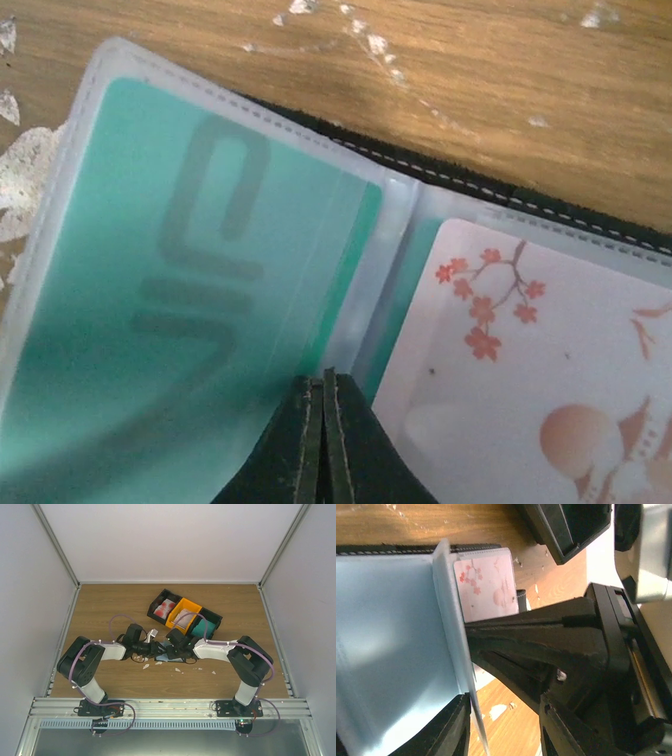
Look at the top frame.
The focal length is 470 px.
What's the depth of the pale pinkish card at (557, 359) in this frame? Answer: Roughly 7.8 centimeters.
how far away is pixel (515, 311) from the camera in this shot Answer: Maybe 8.0 centimeters.
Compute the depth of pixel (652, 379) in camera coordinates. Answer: About 7.4 centimeters from the camera.
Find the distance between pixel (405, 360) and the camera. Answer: About 8.6 centimeters from the camera.
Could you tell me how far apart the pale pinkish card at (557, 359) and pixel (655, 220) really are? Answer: Around 3.6 centimeters.
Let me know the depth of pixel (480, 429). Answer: Estimated at 8.2 centimeters.
